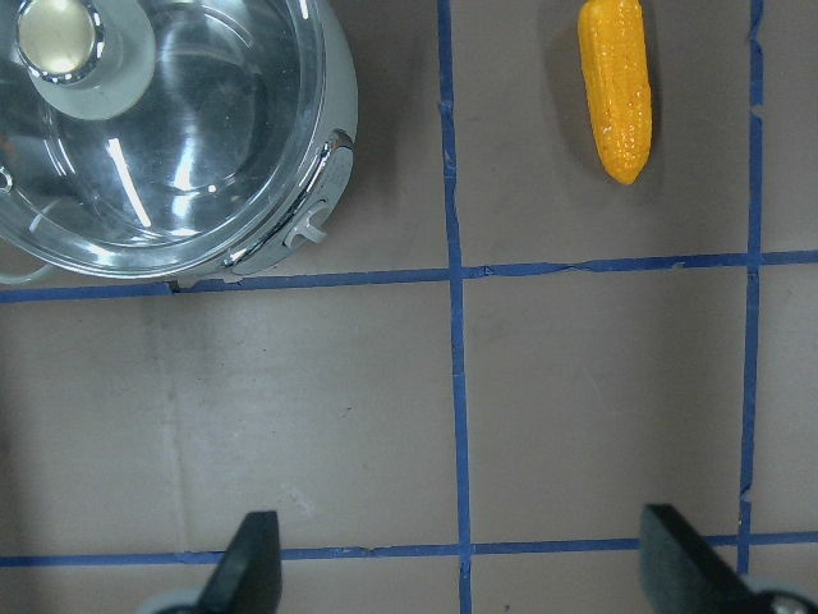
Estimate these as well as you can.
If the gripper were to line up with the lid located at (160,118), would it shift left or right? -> left
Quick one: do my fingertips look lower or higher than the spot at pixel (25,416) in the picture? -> lower
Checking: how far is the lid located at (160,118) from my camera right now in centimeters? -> 39.6
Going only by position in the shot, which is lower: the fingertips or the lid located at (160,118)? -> the fingertips
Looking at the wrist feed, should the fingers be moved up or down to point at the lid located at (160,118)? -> up
